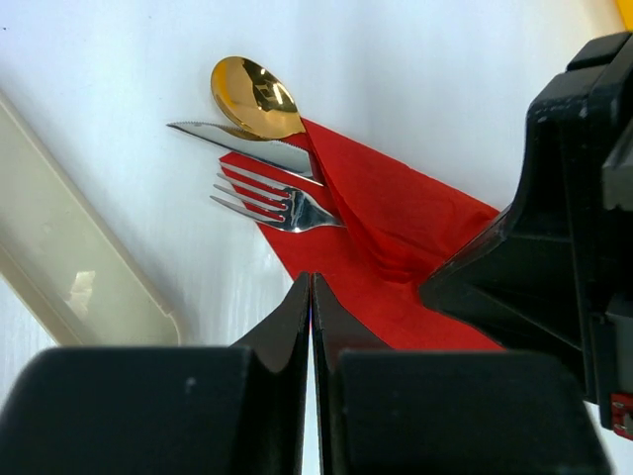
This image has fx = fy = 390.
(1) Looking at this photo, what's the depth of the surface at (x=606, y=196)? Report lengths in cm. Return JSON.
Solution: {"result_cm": 7.1}
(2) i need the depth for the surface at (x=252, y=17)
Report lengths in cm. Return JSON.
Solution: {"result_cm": 23.1}
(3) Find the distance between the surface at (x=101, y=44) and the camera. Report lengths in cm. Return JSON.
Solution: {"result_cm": 21.1}
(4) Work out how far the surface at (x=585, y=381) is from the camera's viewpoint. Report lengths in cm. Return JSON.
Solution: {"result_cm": 12.1}
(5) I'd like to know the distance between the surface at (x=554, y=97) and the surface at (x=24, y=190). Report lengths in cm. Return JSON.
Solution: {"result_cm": 22.8}
